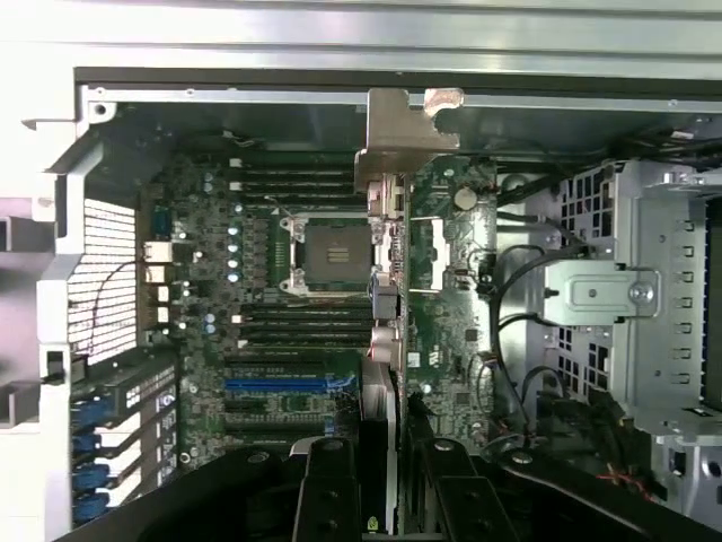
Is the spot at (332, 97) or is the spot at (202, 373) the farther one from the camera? The spot at (202, 373)
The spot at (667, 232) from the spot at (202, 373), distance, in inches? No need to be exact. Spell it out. Sixteen inches
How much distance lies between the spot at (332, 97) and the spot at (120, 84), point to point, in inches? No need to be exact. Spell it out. Five inches
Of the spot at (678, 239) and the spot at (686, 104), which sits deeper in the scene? The spot at (678, 239)
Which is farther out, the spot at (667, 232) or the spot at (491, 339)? The spot at (491, 339)
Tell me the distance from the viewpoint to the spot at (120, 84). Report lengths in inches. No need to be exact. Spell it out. Ten inches
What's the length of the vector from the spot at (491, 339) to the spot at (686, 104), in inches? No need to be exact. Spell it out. Nine inches
